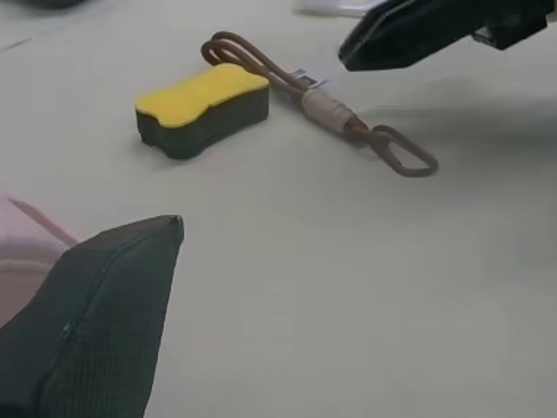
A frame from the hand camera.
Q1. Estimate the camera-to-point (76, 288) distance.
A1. 2.8 in

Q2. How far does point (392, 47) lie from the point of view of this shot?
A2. 10.6 in

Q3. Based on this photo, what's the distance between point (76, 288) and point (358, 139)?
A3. 9.6 in

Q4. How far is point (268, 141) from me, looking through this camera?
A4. 12.0 in

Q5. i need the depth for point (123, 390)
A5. 3.0 in

